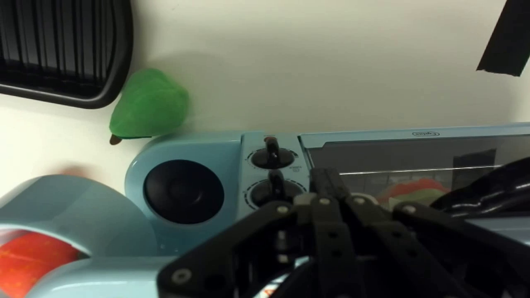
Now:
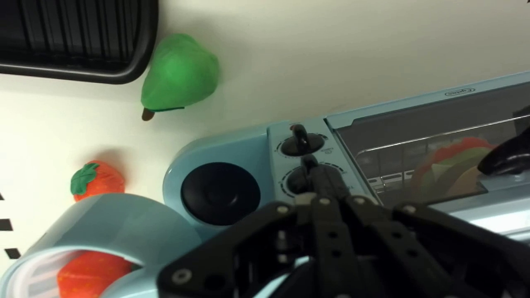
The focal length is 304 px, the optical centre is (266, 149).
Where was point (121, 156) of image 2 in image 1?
[86, 172]
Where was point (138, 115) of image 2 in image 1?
[106, 138]
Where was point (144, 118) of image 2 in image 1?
[111, 142]
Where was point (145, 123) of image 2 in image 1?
[113, 147]
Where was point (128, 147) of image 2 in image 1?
[94, 165]
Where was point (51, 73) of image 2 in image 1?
[22, 93]
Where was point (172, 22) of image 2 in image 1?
[147, 55]
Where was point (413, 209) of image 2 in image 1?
on the gripper
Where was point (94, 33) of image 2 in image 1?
[69, 57]
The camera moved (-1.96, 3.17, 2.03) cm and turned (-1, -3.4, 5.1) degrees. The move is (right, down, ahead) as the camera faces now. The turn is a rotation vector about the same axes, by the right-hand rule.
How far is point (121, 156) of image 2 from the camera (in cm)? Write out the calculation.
Match in image 1: (86, 172)
Lens distortion: small
With the camera's turn undone = (86, 172) rotated by (1, 3.4, -5.1) degrees = (112, 181)
Parallax in y = 181 - 156 = 25 px
Pixels from centre = 181 - 149 = 32 px
Depth = (focal length * move down - pixels from centre * move ahead) / parallax = (304 * 3.17 - 32 * 2.03) / 25 = (963.68 - 64.96) / 25 = 898.72 / 25 = 35.9 cm
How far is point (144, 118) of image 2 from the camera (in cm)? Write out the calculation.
Match in image 1: (111, 142)
Lens distortion: small
With the camera's turn undone = (111, 142) rotated by (1, 3.4, -5.1) degrees = (133, 150)
Parallax in y = 150 - 118 = 32 px
Pixels from centre = 150 - 149 = 1 px
Depth = (focal length * move down - pixels from centre * move ahead) / parallax = (304 * 3.17 - 1 * 2.03) / 32 = (963.68 - 2.03) / 32 = 961.65 / 32 = 30.1 cm
